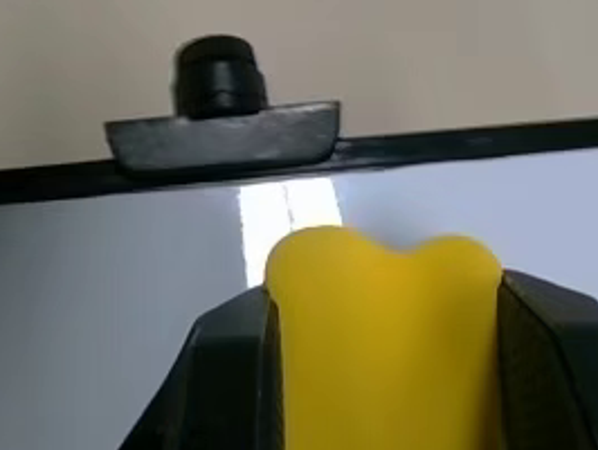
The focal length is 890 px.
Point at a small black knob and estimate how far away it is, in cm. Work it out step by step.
Location: (214, 79)
Edges: (176, 77), (261, 77)
Span in the image = 261 - 176 = 85 px
Actual span ≈ 1.1 cm
Depth = focal length * actual span / span in the image = 890 * 1.1 / 85 = 11.5 cm
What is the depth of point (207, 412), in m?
0.073
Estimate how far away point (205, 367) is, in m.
0.079
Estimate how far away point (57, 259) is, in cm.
11.5
